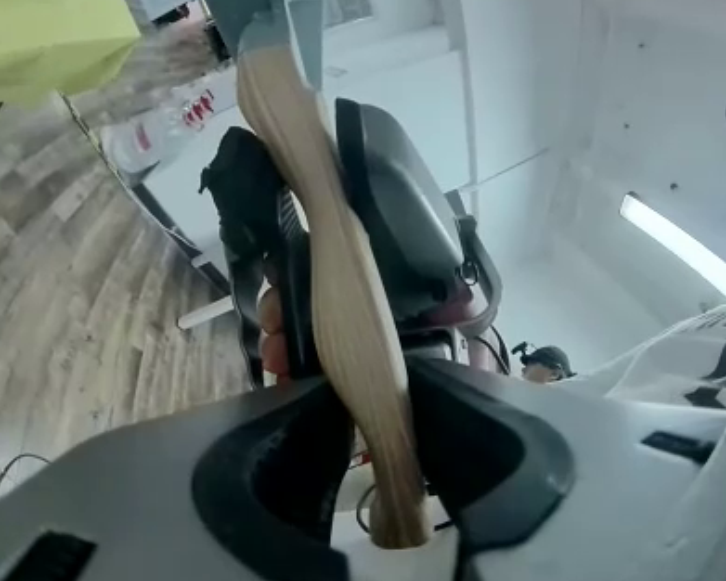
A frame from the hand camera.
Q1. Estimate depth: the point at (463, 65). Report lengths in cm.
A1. 140.5

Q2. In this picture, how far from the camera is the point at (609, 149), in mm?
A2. 1735

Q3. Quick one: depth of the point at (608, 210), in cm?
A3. 209.3

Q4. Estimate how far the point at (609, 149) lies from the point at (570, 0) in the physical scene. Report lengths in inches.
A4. 52.1

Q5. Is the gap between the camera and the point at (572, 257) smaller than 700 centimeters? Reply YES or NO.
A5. YES

